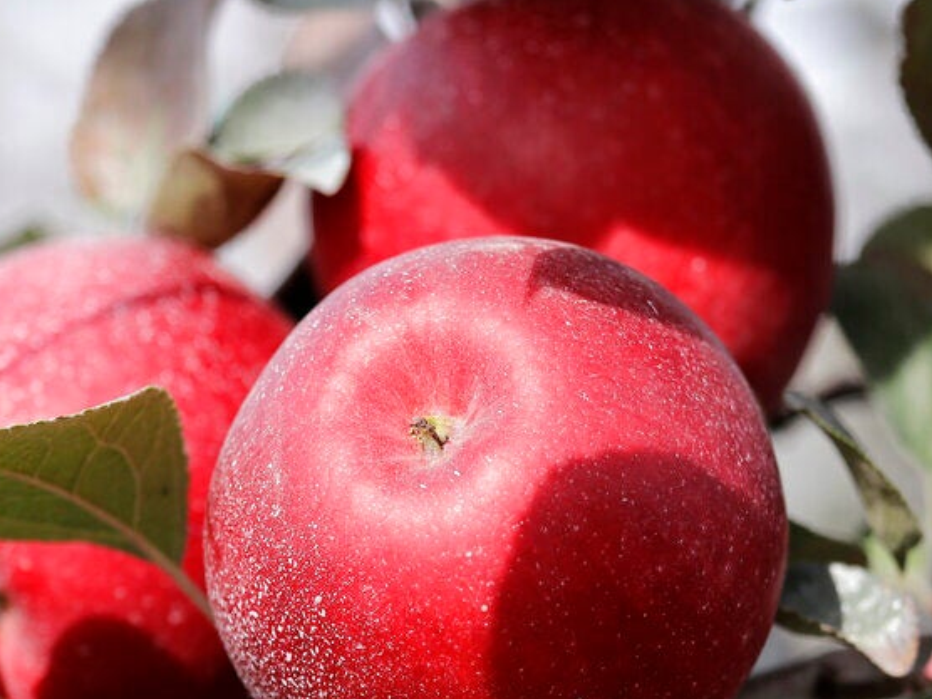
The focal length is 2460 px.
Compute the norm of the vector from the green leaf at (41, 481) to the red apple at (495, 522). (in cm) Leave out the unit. 7.9
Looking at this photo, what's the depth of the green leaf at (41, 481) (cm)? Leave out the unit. 34.9
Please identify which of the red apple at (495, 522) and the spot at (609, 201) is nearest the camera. red apple at (495, 522)
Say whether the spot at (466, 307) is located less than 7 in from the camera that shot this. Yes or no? No.
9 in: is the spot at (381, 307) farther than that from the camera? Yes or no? Yes.
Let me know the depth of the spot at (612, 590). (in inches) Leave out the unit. 12.0
